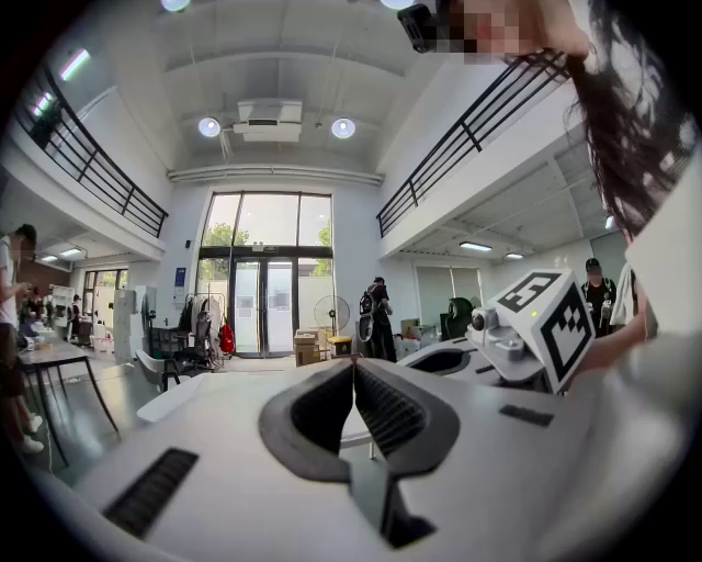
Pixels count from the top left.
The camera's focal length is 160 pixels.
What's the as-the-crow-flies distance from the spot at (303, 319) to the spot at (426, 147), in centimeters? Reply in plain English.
A straight line from the spot at (303, 319) to the spot at (426, 147) would be 458.8 cm long.

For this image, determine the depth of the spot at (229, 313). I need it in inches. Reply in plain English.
The spot at (229, 313) appears at a camera distance of 129.5 in.

